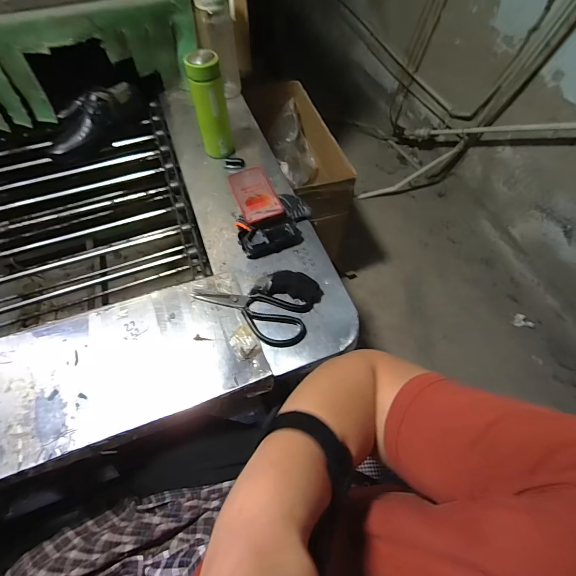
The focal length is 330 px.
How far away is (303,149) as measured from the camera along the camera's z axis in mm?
1144

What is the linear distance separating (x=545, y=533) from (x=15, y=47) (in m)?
1.071

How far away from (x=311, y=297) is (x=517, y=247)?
1.176 m

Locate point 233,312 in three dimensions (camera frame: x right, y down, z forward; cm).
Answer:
(-9.1, 4.1, 55.1)

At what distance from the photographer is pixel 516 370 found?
130.0 centimetres

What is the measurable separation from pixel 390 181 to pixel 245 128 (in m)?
1.039

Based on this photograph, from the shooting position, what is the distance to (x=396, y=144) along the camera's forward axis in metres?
1.723

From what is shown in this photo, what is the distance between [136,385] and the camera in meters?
0.493

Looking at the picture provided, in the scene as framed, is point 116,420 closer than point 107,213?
Yes

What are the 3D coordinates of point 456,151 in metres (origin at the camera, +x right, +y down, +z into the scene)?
(0.720, -0.583, 1.422)

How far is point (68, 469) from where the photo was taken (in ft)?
3.009

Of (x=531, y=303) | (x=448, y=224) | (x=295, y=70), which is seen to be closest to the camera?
(x=531, y=303)

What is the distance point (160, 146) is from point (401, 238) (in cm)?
117.7

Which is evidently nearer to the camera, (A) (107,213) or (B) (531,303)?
(A) (107,213)

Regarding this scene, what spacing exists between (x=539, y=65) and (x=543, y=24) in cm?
10.1

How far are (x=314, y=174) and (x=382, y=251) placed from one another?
0.537 m

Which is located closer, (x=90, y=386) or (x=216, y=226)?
(x=90, y=386)

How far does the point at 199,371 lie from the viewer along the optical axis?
1.648ft

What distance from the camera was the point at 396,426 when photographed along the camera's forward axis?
275mm

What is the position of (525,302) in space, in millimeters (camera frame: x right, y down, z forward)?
(980, 59, 1372)

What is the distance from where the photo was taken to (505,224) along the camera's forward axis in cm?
133.8

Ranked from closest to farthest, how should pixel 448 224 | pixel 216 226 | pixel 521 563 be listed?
pixel 521 563
pixel 216 226
pixel 448 224

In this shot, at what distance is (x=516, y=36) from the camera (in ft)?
3.378
